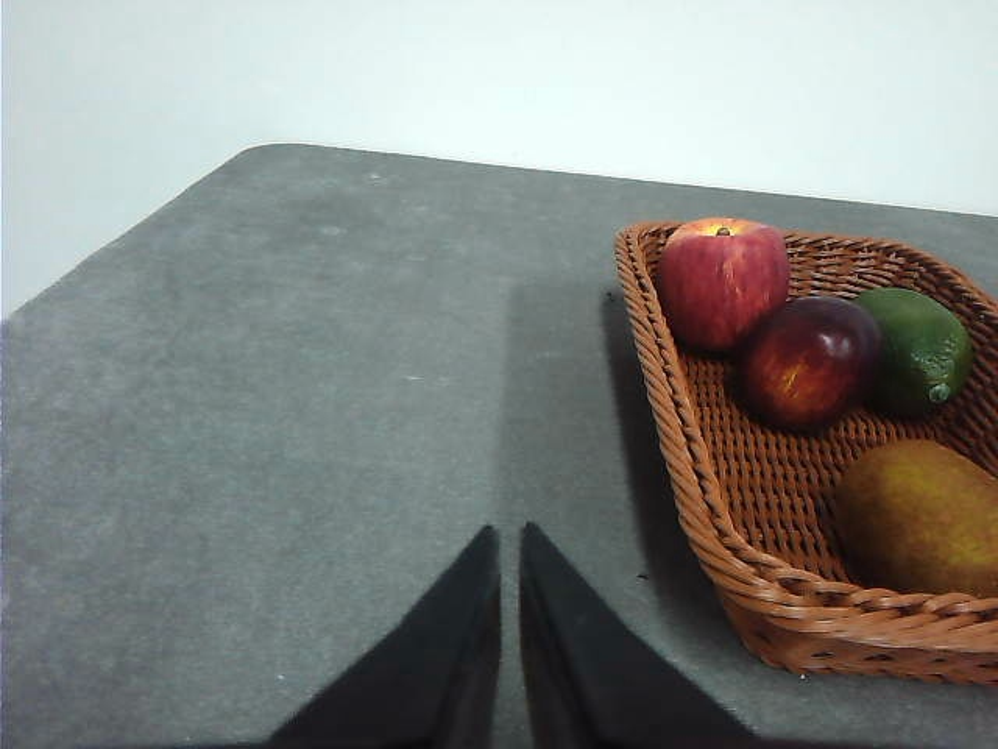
If a ripple spread out evenly in all directions from the camera, which object would it pass first, the yellowish fruit or the red apple? -> The yellowish fruit.
To slide the red apple away from the yellowish fruit, which way should I push it, left or right, from the camera's view? -> Left.
Would it be a mistake to describe the red apple as being to the left of the yellowish fruit in this photo? -> No.
